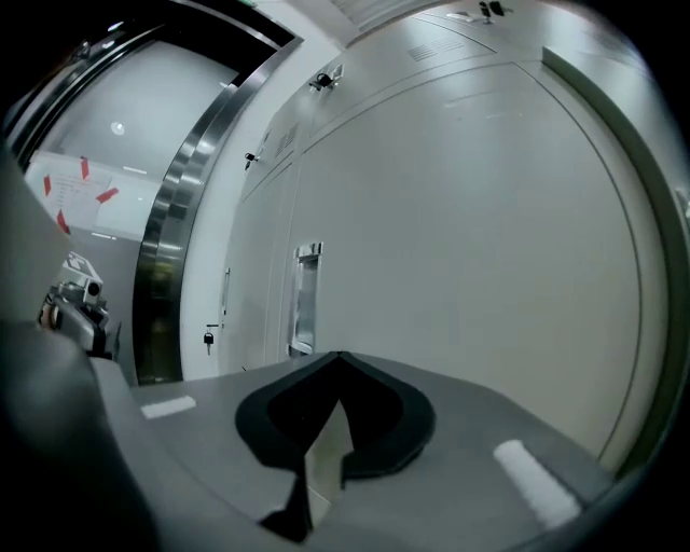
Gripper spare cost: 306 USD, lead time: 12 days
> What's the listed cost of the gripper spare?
The gripper spare is listed at 306 USD.
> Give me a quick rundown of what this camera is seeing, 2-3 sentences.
A fisheye view shows a large pale grey-white door or panel with a recessed metal handle and keys hanging from locks. On the left is a glass panel in a shiny metal frame, with a paper stuck on it. The grey gripper body with a black opening fills the bottom of the frame.
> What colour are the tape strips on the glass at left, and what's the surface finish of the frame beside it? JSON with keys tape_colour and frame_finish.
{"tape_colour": "red", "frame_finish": "shiny metallic"}
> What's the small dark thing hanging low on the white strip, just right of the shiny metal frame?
It's a key hanging from a lock.
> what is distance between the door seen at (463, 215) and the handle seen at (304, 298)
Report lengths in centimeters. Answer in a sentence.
A string stretched from the door seen at (463, 215) to the handle seen at (304, 298) would measure 13.3 cm.
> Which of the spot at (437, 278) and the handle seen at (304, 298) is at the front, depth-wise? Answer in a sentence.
Of the spot at (437, 278) and the handle seen at (304, 298), the shallower in depth is the spot at (437, 278).
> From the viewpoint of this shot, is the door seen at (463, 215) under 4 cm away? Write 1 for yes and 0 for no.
0
